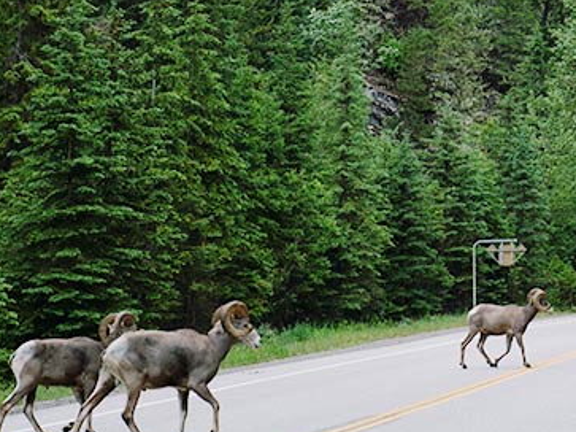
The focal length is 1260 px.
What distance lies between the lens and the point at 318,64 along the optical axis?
67943mm

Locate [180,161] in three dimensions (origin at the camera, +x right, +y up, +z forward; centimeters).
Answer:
(-303, 154, 3568)

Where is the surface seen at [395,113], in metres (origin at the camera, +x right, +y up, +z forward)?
(6.64, 6.30, 77.17)

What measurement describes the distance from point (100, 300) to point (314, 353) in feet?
17.9

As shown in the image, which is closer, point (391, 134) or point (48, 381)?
point (48, 381)

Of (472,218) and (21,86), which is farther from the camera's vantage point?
(472,218)

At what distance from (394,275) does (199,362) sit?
3746 centimetres

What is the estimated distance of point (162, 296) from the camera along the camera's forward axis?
32648mm

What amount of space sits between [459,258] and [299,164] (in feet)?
40.9

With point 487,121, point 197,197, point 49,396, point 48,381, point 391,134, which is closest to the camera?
point 48,381

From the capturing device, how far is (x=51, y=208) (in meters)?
27.8

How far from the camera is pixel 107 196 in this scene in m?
28.5

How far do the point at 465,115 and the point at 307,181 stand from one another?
3702cm

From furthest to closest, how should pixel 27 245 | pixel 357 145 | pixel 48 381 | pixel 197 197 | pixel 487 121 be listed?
1. pixel 487 121
2. pixel 357 145
3. pixel 197 197
4. pixel 27 245
5. pixel 48 381

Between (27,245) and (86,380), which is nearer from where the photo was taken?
(86,380)

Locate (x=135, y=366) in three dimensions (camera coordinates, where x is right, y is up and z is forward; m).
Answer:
(-1.53, -1.51, 12.74)

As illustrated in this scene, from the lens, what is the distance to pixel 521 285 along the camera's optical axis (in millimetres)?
61086

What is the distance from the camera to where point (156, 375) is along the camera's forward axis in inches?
505

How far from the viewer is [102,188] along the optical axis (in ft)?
93.0

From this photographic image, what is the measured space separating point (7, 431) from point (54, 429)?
547mm

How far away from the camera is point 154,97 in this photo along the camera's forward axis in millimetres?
36597

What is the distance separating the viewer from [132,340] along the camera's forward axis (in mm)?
12842

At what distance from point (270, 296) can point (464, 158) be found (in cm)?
1627
